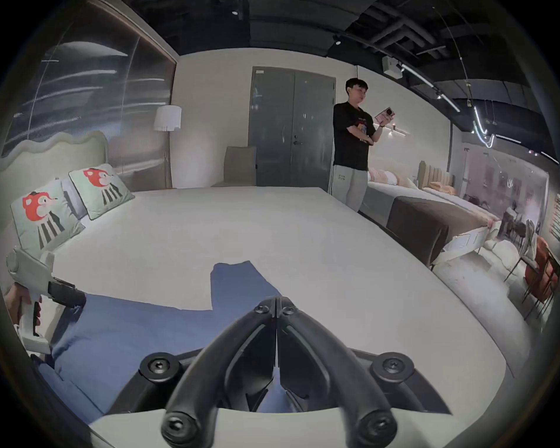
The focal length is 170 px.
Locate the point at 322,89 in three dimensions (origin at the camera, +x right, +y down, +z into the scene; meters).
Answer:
(0.733, -2.302, 2.206)

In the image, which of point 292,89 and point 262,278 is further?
point 292,89

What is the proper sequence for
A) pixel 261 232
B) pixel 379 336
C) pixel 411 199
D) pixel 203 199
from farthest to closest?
pixel 411 199 > pixel 203 199 > pixel 261 232 > pixel 379 336

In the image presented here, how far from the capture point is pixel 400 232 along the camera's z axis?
1.349m

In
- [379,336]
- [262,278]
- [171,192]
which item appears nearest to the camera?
[379,336]

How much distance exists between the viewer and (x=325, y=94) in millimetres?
2247

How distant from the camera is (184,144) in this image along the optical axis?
2.273m

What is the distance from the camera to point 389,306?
26.3 centimetres

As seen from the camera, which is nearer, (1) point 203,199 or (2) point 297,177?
(1) point 203,199

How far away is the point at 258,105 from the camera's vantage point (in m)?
2.230

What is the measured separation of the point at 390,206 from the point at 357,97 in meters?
1.129

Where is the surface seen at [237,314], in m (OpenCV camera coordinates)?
(-0.070, 0.150, 0.244)

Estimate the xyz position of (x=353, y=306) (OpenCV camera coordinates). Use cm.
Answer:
(13.9, 15.7, 27.3)

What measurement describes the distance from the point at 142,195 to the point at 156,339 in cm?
121.4

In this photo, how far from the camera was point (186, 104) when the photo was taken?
6.601 ft

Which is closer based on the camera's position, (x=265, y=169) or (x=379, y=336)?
(x=379, y=336)

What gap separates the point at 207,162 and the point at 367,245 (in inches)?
105.82

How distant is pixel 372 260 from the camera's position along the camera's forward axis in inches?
16.24

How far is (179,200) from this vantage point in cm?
84.8

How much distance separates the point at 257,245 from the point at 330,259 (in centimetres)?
20.1

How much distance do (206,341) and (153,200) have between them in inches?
39.98

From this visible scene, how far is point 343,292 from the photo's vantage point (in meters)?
0.309

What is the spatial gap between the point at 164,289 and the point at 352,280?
0.405 m
